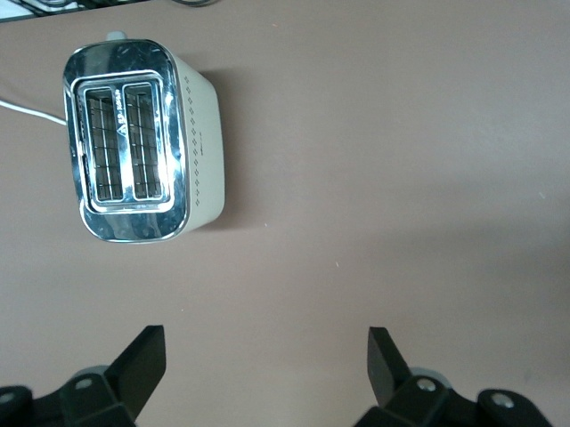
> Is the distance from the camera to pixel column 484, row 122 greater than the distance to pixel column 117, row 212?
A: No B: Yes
B: Yes
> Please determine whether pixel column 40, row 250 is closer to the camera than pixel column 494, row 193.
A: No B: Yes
A: No
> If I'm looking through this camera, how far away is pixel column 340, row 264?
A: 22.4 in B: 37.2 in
A: 22.4 in
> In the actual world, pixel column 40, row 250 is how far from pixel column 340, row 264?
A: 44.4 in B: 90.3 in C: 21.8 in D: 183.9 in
C: 21.8 in
